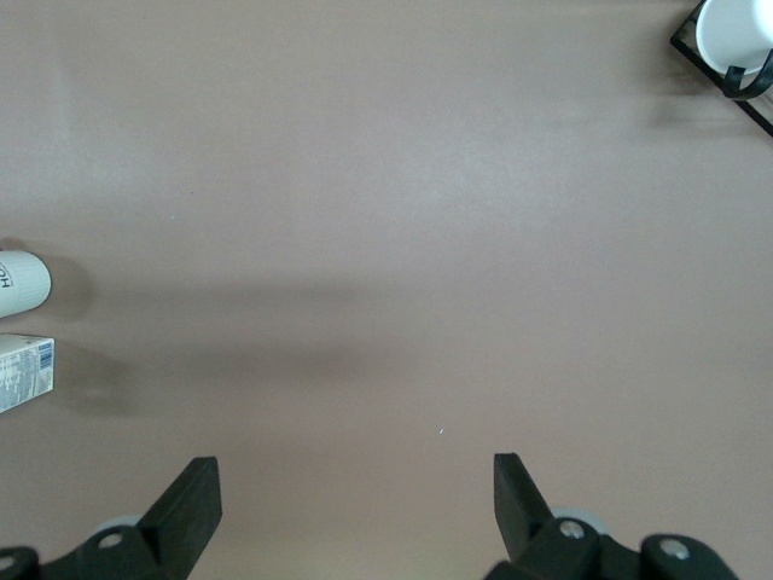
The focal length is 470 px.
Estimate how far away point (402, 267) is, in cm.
58.3
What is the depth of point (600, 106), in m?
0.549
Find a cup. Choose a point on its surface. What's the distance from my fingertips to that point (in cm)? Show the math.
Where the fingertips would meet: pixel (358, 462), depth ≈ 16.4 cm
Cup: pixel (25, 278), depth ≈ 55.0 cm
Forward = object depth - fingertip depth = 55.0 - 16.4 = 38.6 cm
Right of the fingertips ≈ -42.1 cm
Down from the fingertips ≈ -7.6 cm
Total distance = √(forward² + right² + down²) = √(38.6² + (-42.1)² + (-7.6)²) = 57.6 cm
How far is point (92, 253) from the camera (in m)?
0.587
